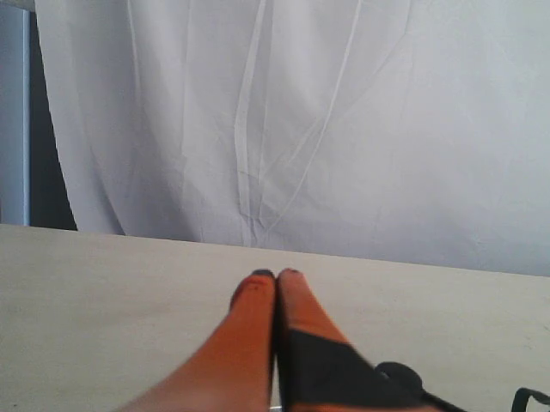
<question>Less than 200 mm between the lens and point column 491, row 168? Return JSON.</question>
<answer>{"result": false}</answer>
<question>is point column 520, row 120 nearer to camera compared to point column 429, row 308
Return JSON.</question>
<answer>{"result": false}</answer>
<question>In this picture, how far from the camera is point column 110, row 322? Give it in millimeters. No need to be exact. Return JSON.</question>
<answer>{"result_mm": 379}</answer>
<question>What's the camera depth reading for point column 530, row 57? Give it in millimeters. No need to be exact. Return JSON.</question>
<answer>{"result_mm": 517}</answer>
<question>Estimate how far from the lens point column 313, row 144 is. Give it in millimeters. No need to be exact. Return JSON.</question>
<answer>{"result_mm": 558}</answer>
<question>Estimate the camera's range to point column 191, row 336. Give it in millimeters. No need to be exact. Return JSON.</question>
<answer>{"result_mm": 374}</answer>
